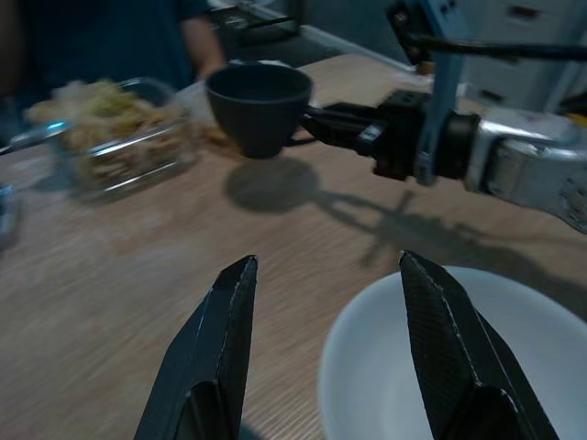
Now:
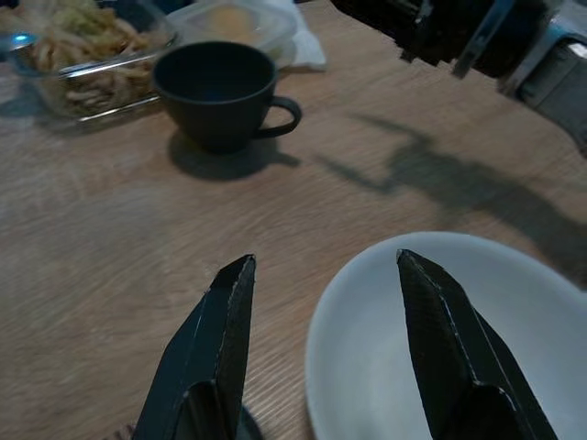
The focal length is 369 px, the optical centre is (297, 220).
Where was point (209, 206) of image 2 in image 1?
[225, 258]
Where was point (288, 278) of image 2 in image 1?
[301, 319]
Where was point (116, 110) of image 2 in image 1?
[137, 178]
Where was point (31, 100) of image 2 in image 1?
[64, 175]
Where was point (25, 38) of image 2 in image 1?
[60, 125]
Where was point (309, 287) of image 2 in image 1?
[321, 326]
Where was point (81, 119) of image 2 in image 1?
[106, 189]
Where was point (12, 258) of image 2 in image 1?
[52, 318]
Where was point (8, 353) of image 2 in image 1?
[51, 406]
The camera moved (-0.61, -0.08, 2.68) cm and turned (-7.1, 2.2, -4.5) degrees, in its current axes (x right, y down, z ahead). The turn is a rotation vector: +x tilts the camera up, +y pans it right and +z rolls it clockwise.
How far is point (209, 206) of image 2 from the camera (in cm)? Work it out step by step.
Same point in image 1: (225, 258)
Lens distortion: small
Without the rotation = (225, 258) rotated by (7.1, -2.2, 4.5) degrees = (210, 206)
Disparity in x = 210 - 209 = 1 px, too small to triangulate
Depth ≈ 29.2 cm
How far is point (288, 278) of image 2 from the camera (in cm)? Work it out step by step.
Same point in image 1: (301, 319)
Lens distortion: small
Without the rotation = (301, 319) rotated by (7.1, -2.2, 4.5) degrees = (281, 271)
Disparity in x = 281 - 288 = -7 px, too small to triangulate
Depth ≈ 25.5 cm
